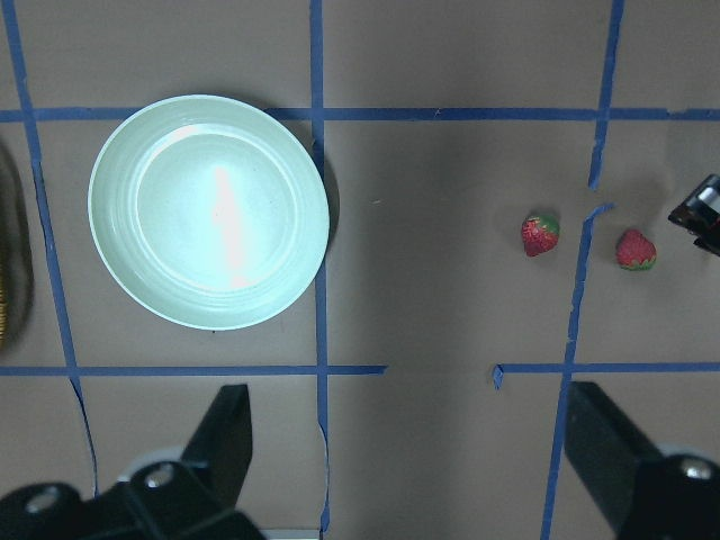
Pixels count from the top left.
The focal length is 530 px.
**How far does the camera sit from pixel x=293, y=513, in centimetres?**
I'd estimate 55.8 cm.

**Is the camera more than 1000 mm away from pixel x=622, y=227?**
no

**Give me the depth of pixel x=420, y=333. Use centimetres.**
About 49.7 cm.

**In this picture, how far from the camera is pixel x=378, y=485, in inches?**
Approximately 21.6 in.

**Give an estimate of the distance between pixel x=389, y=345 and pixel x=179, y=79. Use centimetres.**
It comes to 29.5 cm.

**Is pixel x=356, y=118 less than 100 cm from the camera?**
yes

